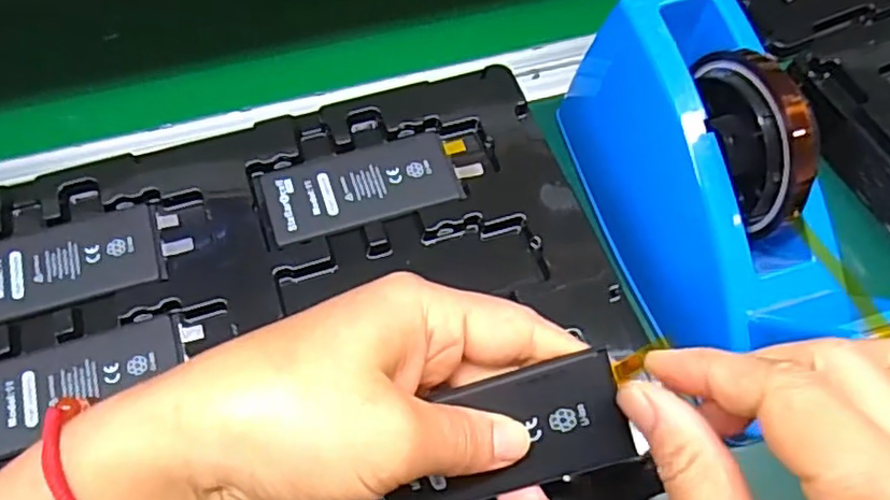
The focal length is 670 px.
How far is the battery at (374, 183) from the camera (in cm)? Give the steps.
Endpoints: (266, 214), (453, 163)
True size ≈ 9.9 cm
Apparent size = √((453 − 266)² + (214 − 163)²) = 194 px
Depth = focal length × true size / apparent size = 670 × 9.9 / 194 = 34.2 cm
